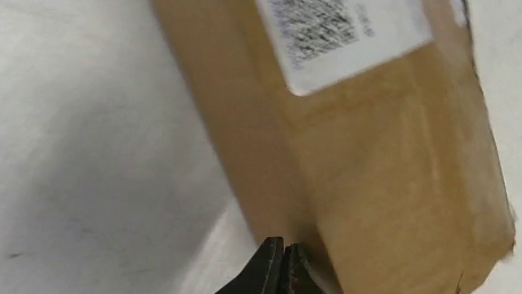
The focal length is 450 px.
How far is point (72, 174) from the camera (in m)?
0.159
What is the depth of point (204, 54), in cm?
13.9
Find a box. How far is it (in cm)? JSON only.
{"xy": [319, 35], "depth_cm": 11.0}
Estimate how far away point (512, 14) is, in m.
0.232
